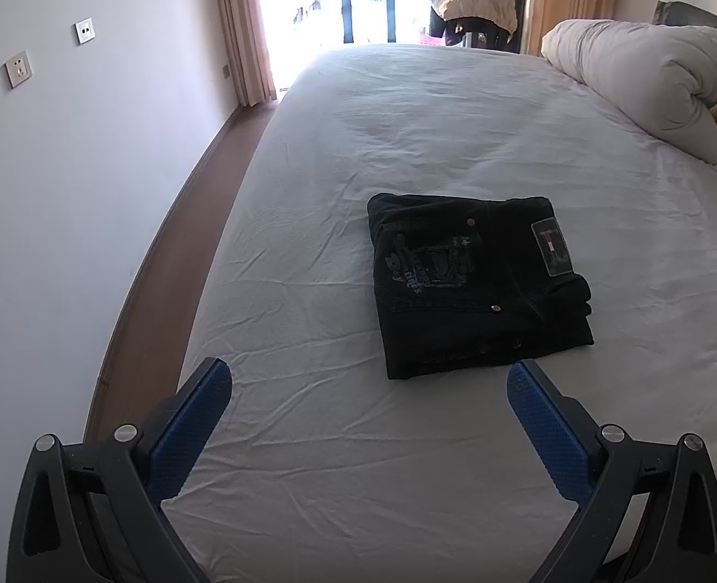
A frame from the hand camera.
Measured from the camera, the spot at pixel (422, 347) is 34 cm away.
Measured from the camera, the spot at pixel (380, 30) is 200 cm away.
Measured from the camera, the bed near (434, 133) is 66 cm away.
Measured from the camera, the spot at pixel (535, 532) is 23 cm away.
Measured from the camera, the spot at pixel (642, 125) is 69 cm away.
